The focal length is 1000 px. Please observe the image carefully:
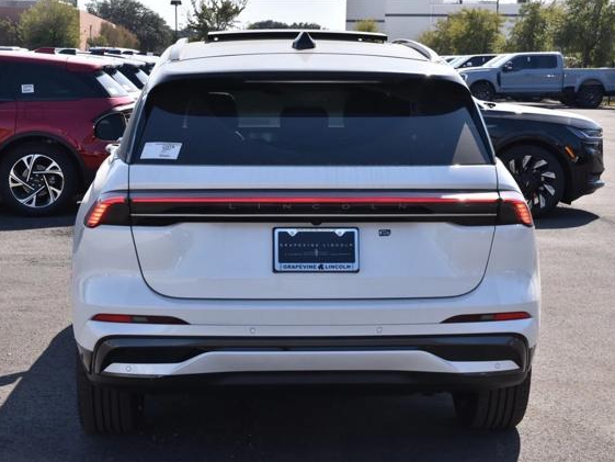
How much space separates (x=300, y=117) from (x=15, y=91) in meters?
7.84

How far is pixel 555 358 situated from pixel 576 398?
0.80 m

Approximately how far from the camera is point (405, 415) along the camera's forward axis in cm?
513

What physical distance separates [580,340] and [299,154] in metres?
3.32

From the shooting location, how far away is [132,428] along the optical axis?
4.68 metres

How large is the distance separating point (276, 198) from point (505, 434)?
6.02ft

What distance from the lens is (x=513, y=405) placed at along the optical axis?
15.3 feet

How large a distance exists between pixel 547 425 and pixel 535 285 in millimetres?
1148

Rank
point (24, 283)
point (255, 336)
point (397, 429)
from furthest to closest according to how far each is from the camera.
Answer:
1. point (24, 283)
2. point (397, 429)
3. point (255, 336)

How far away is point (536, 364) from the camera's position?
6.07 metres

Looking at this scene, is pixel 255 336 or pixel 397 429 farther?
pixel 397 429

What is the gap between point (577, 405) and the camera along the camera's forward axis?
17.4 ft

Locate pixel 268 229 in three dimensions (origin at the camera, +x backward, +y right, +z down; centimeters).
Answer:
(-391, -15, 0)

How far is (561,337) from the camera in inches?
263

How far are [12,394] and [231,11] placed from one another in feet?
188

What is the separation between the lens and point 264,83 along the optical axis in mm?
4236

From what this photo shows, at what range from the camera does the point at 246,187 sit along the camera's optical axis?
3.89m

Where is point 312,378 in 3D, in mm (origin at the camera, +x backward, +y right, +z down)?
(-3962, 22, 581)

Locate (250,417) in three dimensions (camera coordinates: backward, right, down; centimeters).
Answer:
(-506, -29, 94)

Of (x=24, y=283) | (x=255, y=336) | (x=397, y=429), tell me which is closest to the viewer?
(x=255, y=336)

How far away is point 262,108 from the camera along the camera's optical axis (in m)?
4.22

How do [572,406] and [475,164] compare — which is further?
[572,406]

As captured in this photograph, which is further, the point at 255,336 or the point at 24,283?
the point at 24,283
